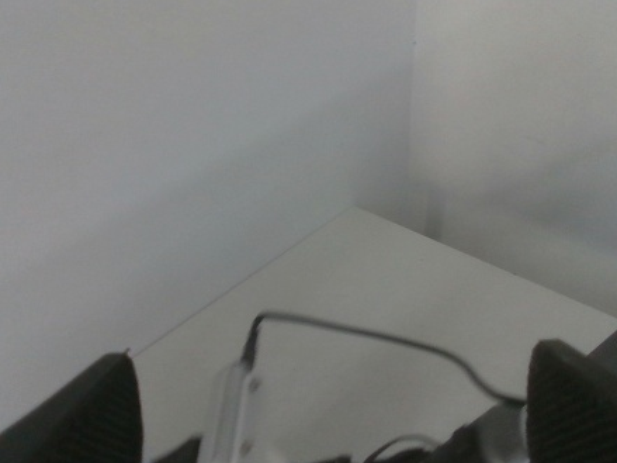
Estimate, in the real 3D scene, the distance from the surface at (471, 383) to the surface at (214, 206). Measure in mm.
355 millimetres
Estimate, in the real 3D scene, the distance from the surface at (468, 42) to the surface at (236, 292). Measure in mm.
449 millimetres
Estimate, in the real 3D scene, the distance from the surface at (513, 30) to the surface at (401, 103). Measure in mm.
211 millimetres
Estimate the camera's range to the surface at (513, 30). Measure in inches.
31.0 inches
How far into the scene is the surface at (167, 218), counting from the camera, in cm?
71.8 centimetres
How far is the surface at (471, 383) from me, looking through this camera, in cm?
67.8 centimetres
